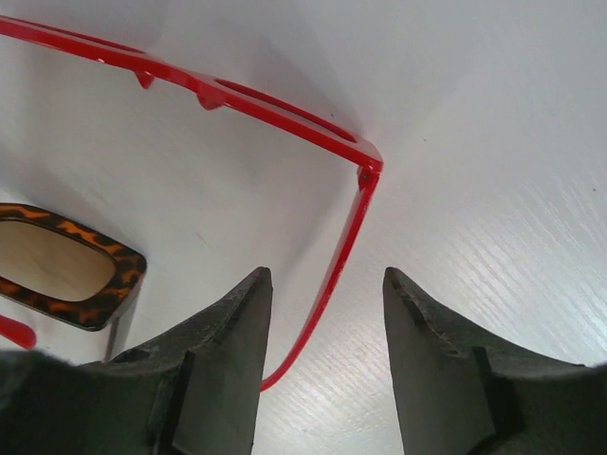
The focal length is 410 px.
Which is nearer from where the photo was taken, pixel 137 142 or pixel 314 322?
pixel 137 142

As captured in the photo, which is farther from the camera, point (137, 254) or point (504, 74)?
point (137, 254)

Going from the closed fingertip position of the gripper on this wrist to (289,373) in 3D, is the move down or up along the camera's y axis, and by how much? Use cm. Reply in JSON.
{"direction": "down", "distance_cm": 5.9}

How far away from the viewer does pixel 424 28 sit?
0.148 meters

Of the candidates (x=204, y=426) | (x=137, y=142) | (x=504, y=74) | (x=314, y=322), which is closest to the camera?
(x=204, y=426)

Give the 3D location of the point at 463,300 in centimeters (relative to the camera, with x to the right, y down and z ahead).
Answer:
(7.6, 3.5, 18.9)

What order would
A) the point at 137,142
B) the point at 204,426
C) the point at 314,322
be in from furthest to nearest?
the point at 314,322 > the point at 137,142 > the point at 204,426

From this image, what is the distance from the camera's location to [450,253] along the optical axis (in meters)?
0.181

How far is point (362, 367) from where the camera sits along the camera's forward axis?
208mm

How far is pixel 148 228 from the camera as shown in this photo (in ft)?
0.612

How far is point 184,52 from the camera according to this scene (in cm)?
15.8

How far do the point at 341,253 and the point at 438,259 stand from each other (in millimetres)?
44

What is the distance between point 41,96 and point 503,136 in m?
0.186

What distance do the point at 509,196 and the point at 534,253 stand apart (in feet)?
0.102

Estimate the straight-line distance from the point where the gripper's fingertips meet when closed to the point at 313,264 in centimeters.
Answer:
3.9

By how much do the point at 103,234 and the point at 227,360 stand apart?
131mm

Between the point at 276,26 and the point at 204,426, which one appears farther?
the point at 276,26

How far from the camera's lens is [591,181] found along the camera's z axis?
16.3 centimetres

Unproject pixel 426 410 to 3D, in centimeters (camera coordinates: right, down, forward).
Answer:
(2.6, 3.8, 8.3)

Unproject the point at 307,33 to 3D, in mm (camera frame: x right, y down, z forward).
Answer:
(2, -72, 152)

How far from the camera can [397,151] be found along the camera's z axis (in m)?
0.165

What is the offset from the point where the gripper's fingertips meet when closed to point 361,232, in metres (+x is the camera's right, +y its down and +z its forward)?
(0.017, -0.015, 0.031)

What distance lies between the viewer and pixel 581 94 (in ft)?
0.496

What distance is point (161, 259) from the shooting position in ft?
0.631

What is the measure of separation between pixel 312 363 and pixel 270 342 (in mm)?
25

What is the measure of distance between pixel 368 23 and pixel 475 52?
4.2 centimetres

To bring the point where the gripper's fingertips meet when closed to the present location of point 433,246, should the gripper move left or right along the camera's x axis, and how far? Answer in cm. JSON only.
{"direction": "right", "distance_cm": 5.0}
